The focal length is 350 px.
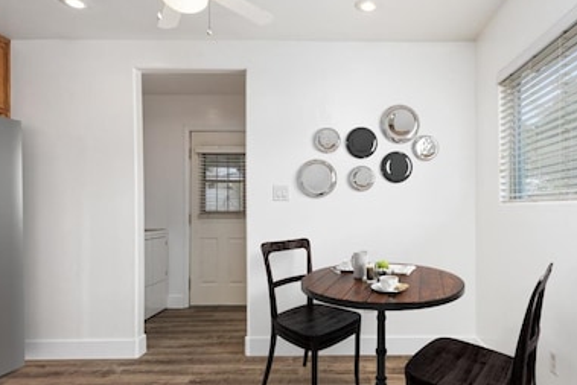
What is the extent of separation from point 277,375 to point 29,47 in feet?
10.4

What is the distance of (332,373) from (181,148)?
315 centimetres

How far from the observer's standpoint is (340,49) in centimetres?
282

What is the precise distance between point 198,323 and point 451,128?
3.07 meters

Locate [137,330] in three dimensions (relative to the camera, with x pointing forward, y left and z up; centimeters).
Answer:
(302, 115, -112)

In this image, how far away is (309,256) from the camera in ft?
8.37

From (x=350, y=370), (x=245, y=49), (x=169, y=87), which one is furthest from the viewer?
(x=169, y=87)

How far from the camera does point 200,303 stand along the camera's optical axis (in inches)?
173

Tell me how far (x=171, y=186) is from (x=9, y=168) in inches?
67.6

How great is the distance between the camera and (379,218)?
2.72m

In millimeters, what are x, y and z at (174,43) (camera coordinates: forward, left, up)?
(3057, 840, 1159)

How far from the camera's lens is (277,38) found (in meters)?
2.86

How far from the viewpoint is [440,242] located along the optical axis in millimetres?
2626

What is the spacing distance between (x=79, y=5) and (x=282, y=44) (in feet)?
4.28

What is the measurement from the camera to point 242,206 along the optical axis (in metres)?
4.43

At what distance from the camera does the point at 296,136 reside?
2850mm

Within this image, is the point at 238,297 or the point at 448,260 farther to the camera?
the point at 238,297

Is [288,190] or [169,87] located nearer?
[288,190]

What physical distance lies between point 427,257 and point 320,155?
1.18 meters

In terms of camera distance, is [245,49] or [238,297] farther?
[238,297]

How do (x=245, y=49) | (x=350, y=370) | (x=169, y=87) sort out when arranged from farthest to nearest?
1. (x=169, y=87)
2. (x=245, y=49)
3. (x=350, y=370)

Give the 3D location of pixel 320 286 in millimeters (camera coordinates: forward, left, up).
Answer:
(1717, -176, -471)

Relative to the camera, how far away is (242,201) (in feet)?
14.5
